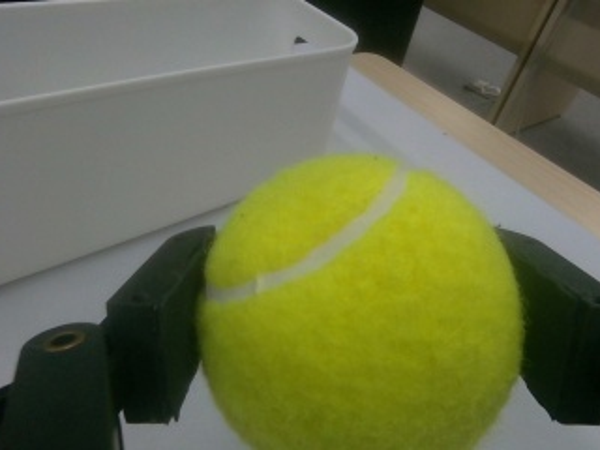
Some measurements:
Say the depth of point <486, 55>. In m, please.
2.229 m

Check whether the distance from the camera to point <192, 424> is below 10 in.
yes

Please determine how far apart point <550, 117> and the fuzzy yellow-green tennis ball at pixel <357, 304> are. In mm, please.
2121 mm

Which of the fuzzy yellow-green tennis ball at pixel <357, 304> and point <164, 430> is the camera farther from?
point <164, 430>

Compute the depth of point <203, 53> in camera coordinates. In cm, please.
27.0 cm

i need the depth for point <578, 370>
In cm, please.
6.7 cm

